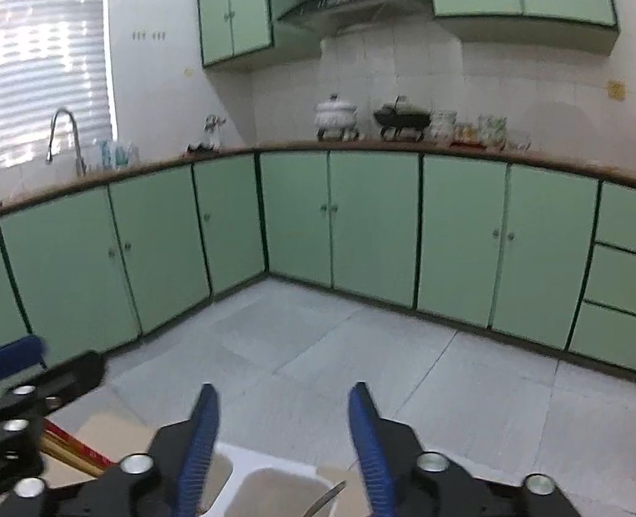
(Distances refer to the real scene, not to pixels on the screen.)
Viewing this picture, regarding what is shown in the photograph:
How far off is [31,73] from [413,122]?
76.82 inches

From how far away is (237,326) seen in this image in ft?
5.588

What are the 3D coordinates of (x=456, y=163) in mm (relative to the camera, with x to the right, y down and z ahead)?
(549, -381, 1370)

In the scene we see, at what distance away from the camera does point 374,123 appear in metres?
2.117

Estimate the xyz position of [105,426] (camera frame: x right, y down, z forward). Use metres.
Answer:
(-0.298, 0.233, 0.425)

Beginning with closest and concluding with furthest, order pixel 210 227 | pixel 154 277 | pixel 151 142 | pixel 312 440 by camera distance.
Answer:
pixel 312 440 < pixel 154 277 < pixel 210 227 < pixel 151 142

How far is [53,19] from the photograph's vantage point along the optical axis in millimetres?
1324

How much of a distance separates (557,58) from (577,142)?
0.427 m

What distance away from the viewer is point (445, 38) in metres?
1.677

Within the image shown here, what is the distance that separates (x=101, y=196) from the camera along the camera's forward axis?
1303mm

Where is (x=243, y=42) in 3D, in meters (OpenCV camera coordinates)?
(-0.406, -1.291, 1.918)

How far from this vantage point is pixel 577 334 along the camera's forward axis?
1.221m

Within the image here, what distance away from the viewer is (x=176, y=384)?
128.6 centimetres

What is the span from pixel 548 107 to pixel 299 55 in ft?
4.888

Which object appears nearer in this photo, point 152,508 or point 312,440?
point 152,508

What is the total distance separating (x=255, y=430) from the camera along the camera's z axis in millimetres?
1072

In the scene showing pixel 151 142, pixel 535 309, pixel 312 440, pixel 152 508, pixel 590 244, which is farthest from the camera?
pixel 151 142

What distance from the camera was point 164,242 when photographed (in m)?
1.598

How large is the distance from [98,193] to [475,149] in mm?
1501

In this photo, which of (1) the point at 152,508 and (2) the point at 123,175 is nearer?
(1) the point at 152,508

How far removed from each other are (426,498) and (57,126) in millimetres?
2119

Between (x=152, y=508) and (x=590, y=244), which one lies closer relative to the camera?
(x=152, y=508)

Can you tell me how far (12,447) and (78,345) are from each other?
156.3 centimetres
